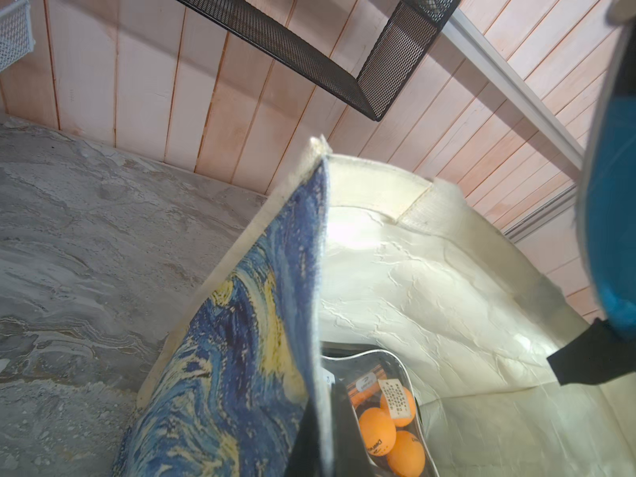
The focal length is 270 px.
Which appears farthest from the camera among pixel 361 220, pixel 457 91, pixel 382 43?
pixel 457 91

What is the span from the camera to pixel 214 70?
39.2 cm

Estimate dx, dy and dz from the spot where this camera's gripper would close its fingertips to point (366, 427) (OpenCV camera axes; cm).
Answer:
(4.1, 11.5, 15.2)

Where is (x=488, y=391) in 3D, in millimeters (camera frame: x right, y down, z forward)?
(166, 140, 250)

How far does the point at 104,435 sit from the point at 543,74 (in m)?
0.793

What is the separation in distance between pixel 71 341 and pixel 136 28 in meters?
0.347

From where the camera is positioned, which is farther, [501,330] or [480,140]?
[480,140]

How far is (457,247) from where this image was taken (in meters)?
0.163

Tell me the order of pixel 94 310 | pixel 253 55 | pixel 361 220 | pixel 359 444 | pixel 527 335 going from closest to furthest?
pixel 359 444 → pixel 361 220 → pixel 527 335 → pixel 94 310 → pixel 253 55

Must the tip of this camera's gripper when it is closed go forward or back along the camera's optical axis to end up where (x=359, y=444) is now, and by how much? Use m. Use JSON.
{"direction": "back", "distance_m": 0.029}

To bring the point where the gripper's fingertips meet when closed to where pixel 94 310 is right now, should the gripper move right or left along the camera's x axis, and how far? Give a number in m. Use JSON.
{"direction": "left", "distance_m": 0.241}

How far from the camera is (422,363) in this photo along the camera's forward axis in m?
0.277

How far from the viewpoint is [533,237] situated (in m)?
0.771

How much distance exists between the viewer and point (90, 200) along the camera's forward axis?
359 millimetres

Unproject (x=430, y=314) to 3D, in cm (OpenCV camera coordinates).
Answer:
(9.6, 6.0, 22.1)

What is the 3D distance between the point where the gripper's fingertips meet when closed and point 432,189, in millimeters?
104

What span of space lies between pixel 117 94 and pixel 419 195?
17.90 inches

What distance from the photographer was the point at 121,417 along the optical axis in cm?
25.4

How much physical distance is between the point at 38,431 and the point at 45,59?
0.395 metres

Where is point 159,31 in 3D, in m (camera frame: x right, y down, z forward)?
(-0.200, -0.245, 0.352)

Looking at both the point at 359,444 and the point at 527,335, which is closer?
the point at 359,444

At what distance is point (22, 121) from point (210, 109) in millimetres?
238

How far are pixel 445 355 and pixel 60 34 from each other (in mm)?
555

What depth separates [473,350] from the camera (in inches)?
9.09

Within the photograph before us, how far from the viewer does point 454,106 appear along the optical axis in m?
0.493

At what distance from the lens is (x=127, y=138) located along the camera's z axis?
43.9 cm
